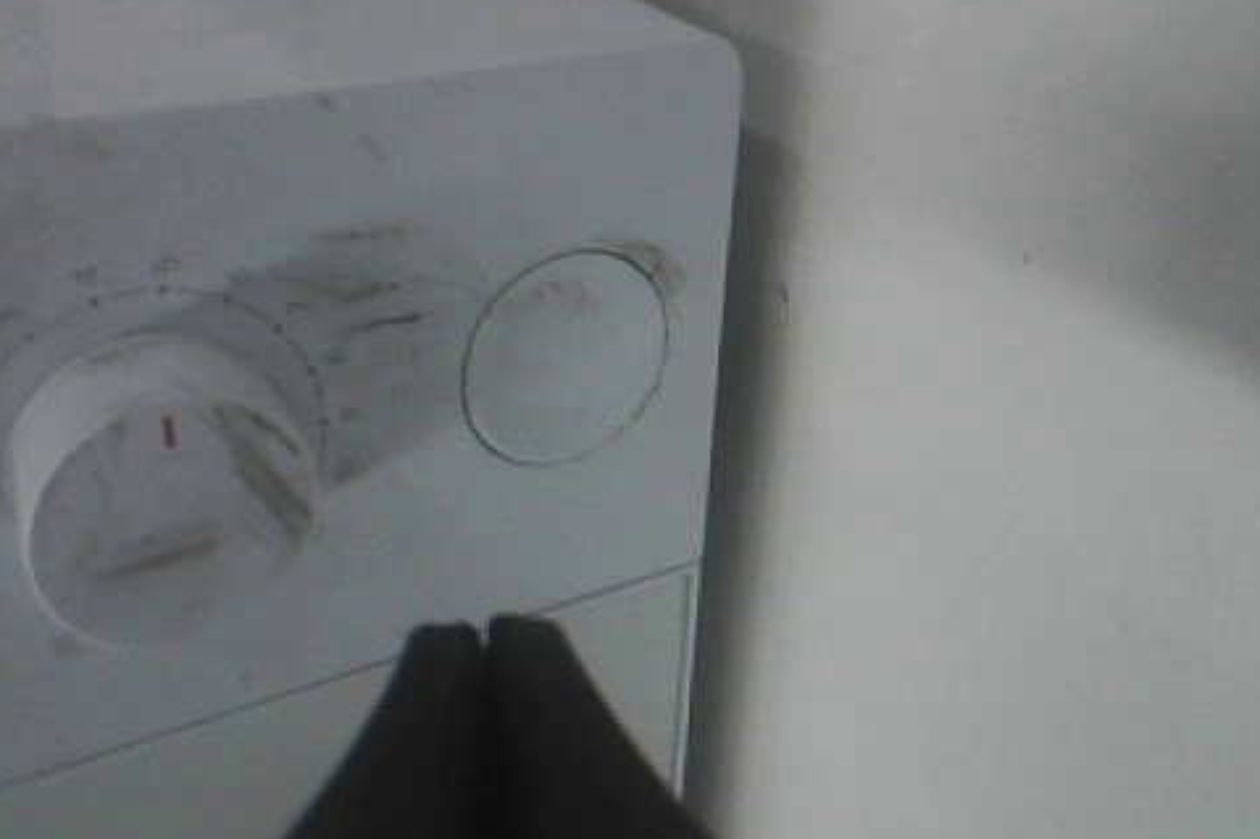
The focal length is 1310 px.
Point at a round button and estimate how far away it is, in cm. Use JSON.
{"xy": [561, 356], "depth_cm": 19.8}
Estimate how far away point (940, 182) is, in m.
0.19
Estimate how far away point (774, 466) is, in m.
0.24
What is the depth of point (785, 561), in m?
0.24
